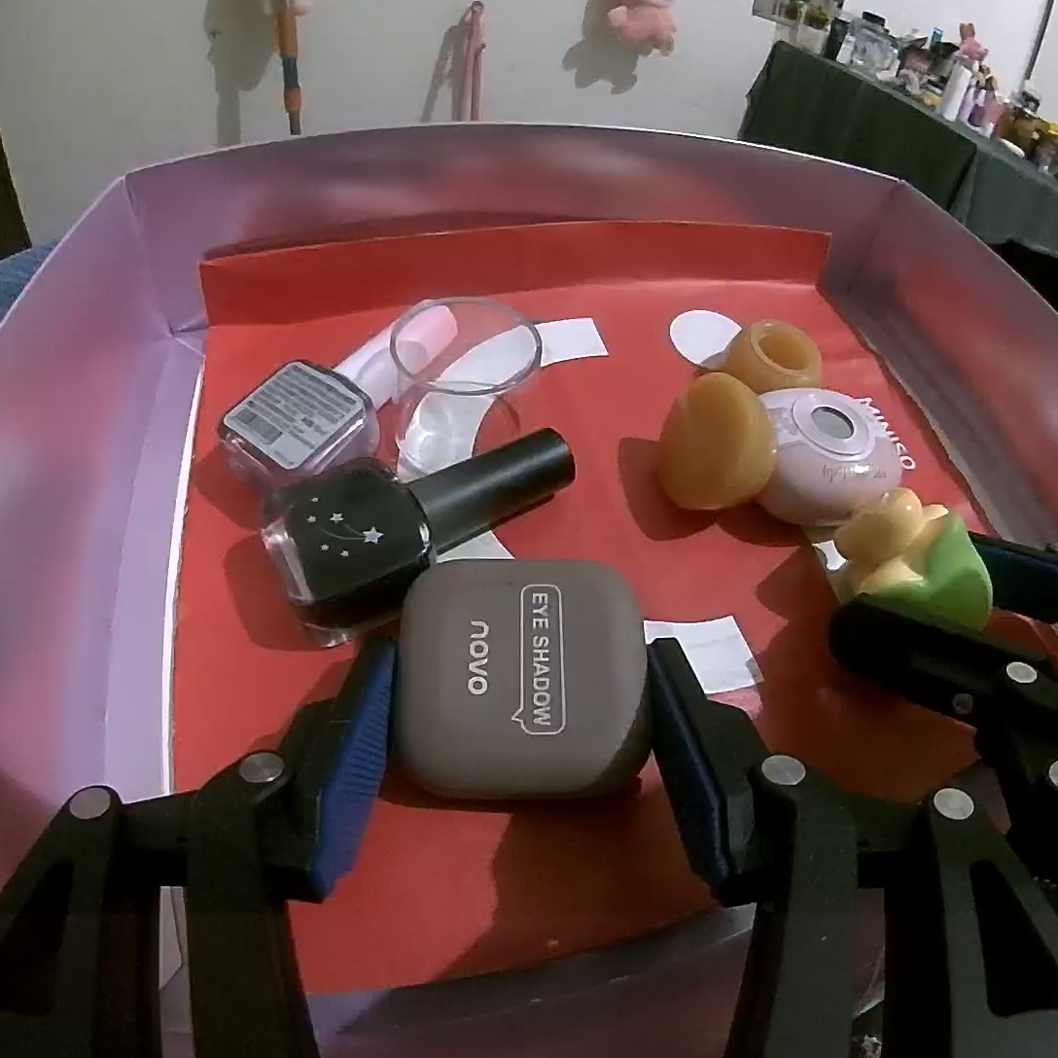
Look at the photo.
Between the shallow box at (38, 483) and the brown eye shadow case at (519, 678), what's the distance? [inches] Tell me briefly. The shallow box at (38, 483) and the brown eye shadow case at (519, 678) are 4.4in apart.
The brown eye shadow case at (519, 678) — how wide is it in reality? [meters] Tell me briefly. To grasp the brown eye shadow case at (519, 678), the gripper must open about 0.046m.
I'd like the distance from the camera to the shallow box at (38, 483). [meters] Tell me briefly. The z-distance from the camera to the shallow box at (38, 483) is 0.101m.
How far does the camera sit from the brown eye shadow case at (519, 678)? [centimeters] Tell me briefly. The brown eye shadow case at (519, 678) sits 10.5cm from the camera.
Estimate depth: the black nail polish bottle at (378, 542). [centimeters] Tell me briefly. Along the camera's viewing axis, the black nail polish bottle at (378, 542) is 12.5cm out.
